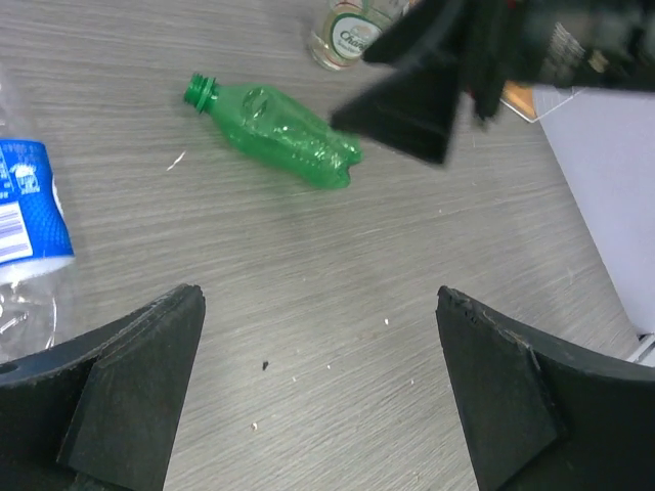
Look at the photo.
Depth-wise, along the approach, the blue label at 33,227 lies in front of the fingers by 7.2 cm.
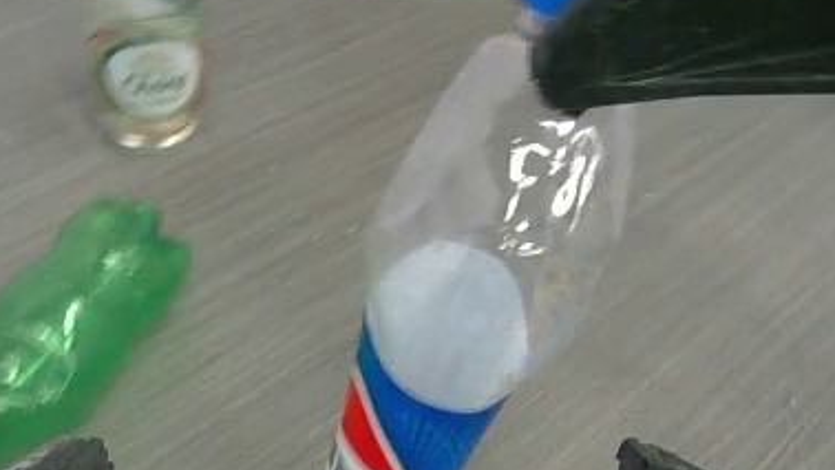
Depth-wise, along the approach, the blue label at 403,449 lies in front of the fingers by 2.9 cm.
